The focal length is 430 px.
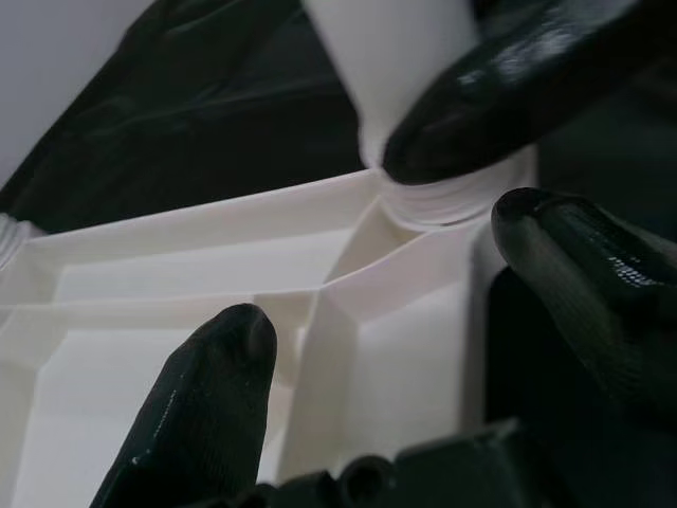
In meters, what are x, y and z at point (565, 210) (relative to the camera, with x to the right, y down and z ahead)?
(0.040, -0.008, 0.078)

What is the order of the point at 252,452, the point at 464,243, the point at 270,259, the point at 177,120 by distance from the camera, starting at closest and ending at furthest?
the point at 252,452
the point at 464,243
the point at 270,259
the point at 177,120

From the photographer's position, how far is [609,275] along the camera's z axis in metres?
0.063

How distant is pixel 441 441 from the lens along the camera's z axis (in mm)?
57

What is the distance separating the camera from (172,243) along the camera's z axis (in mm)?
260

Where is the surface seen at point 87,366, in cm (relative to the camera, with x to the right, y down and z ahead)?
(-14.4, 6.4, 24.4)

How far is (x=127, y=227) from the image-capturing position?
0.263 metres

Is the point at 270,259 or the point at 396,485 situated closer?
the point at 396,485

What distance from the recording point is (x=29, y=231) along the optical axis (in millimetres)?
315

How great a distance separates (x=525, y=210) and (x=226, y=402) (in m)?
0.069

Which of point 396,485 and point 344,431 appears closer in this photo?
point 396,485

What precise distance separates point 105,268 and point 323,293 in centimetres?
19.4

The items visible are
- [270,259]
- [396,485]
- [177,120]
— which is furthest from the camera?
[177,120]

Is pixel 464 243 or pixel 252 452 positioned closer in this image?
pixel 252 452

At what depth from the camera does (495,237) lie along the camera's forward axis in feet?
0.345

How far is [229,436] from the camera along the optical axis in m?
0.076

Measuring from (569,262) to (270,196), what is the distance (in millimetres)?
164

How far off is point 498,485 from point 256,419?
5.4 centimetres

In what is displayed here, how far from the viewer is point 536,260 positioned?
0.083 meters

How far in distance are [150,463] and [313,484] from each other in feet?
0.080

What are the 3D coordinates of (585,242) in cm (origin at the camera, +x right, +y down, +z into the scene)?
(3.9, -0.2, 6.9)

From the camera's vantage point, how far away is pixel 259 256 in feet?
0.759

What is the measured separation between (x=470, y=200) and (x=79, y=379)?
23.0 cm
